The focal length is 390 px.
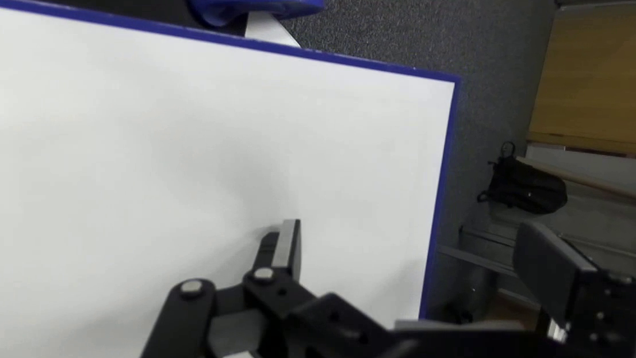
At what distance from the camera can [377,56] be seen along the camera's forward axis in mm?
1571

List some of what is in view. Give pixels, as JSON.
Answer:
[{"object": "cover", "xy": [340, 151]}]

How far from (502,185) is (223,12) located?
9.763ft

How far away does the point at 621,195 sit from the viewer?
2.739 metres

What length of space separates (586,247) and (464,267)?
33.99 inches

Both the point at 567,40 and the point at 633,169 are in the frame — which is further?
the point at 567,40

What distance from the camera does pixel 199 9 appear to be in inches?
7.86

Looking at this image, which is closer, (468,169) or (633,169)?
(468,169)

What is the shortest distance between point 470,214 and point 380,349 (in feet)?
9.100

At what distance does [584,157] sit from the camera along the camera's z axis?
310.6 cm

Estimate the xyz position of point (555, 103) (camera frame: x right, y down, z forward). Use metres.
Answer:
(2.007, -0.639, 3.277)

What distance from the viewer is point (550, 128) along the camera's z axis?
3285mm

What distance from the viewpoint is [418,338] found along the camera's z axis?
3.38 inches

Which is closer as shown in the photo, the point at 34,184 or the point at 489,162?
the point at 34,184

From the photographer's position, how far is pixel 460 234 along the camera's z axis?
8.492ft

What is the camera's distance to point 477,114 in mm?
2436

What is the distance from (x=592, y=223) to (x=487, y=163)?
34.27 inches

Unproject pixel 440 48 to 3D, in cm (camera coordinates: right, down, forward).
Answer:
(60.7, -64.5, 193.3)
